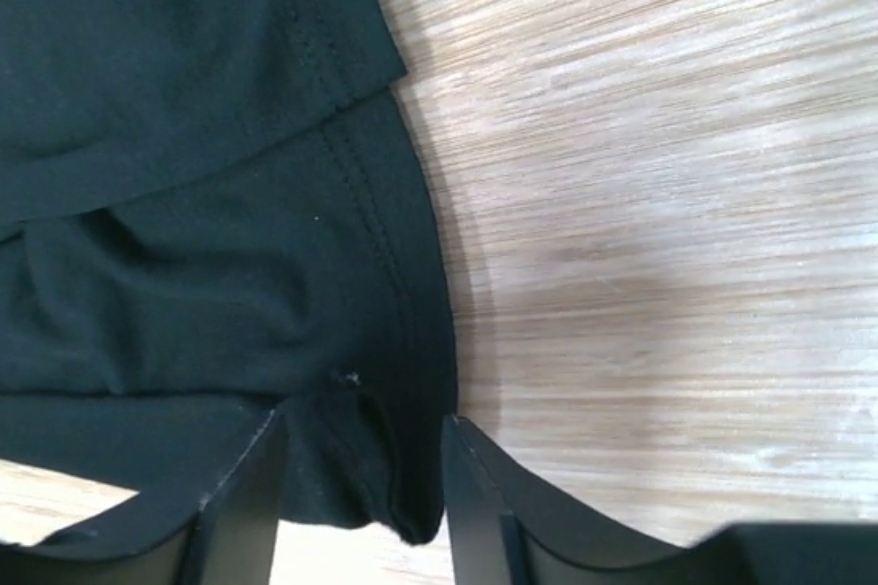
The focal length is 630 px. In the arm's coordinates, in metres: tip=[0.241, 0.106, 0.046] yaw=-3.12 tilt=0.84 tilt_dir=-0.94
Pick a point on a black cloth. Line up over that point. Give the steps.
Black cloth: pixel (163, 236)
Going straight down, the gripper lands at: (397, 407)
Error right in the image ≈ -0.081 m
Error up in the image ≈ 0.043 m
Image right, in the arm's axes = (cos(yaw), sin(yaw)) = (cos(-3.12), sin(-3.12)) = (-1.000, -0.022)
Image up, in the arm's axes = (-sin(yaw), cos(yaw)) = (0.022, -1.000)
Move = error right · image right + error up · image up = -0.081 · (-1.000, -0.022) + 0.043 · (0.022, -1.000) = (0.082, -0.041) m
New position = tip + move = (0.241, 0.106) + (0.082, -0.041) = (0.323, 0.065) m
Length of the move = √(0.082² + (-0.041)²) = 0.092 m
Lined up already (within 0.02 m)? 0.092 ≥ 0.02, so no
